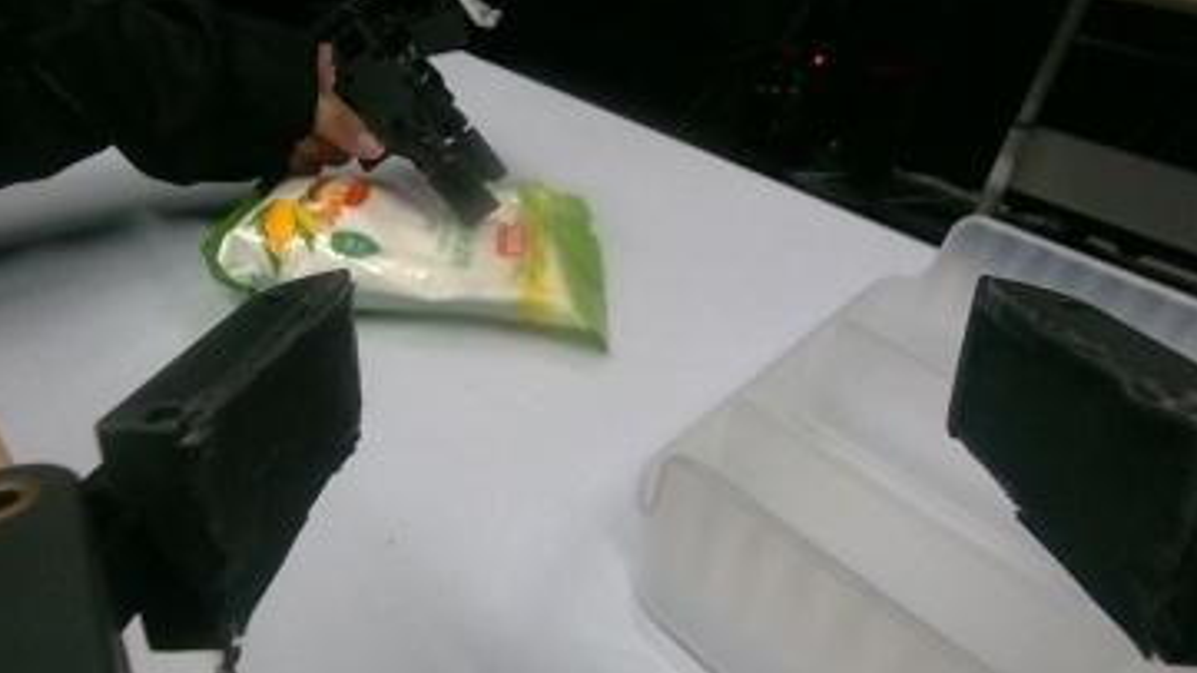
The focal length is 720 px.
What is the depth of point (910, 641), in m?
0.163
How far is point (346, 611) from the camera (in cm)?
24.3
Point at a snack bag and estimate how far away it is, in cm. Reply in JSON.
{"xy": [508, 270], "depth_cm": 38.8}
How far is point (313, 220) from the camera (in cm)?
37.2
